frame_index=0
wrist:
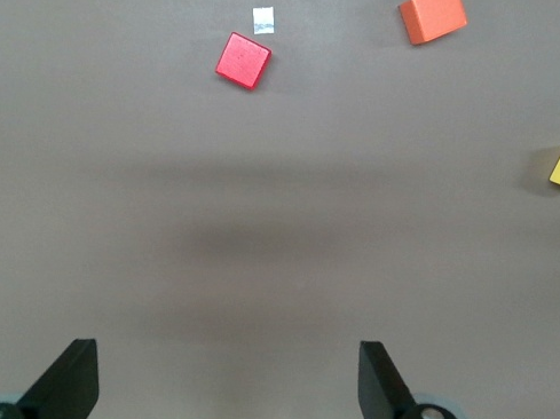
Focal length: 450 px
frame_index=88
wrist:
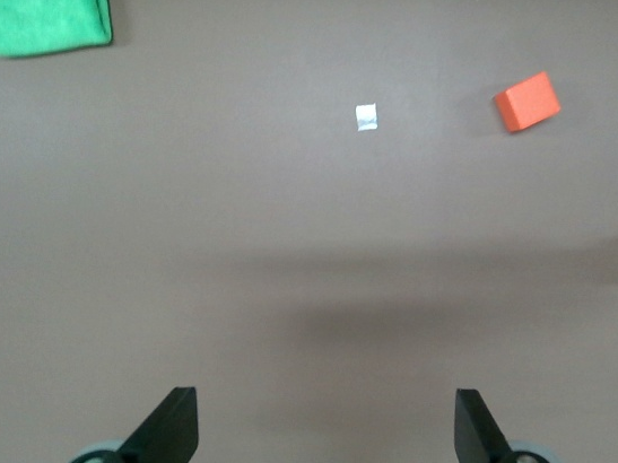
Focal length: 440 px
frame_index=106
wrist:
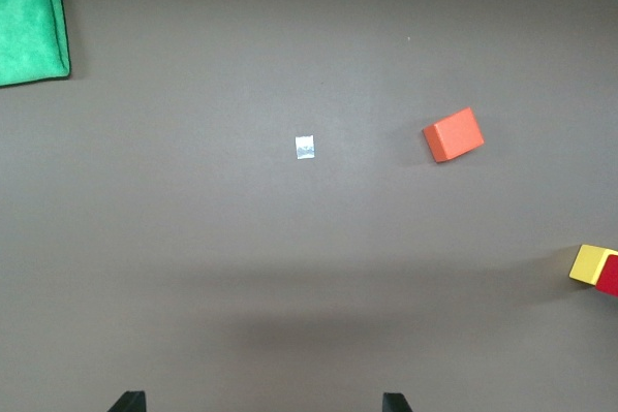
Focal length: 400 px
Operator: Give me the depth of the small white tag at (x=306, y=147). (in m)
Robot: 0.548 metres.
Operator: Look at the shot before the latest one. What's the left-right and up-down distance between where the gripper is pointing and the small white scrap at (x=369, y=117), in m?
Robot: Right by 0.027 metres, up by 0.173 metres.
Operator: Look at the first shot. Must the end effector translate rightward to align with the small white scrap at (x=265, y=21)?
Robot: Yep.
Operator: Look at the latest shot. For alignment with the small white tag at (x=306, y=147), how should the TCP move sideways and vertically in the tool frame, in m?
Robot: Right by 0.031 metres, up by 0.169 metres.
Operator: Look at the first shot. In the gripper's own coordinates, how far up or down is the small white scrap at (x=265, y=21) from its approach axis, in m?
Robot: Up by 0.223 metres.
